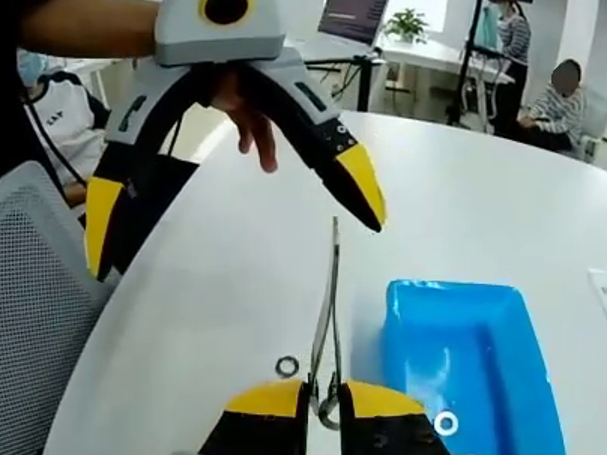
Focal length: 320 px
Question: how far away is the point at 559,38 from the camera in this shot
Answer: Estimated at 98.7 inches.

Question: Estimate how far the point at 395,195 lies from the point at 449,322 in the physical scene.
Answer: The distance is about 8.4 inches.

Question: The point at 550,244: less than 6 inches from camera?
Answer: nope

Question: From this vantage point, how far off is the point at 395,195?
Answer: 16.5 inches from the camera.

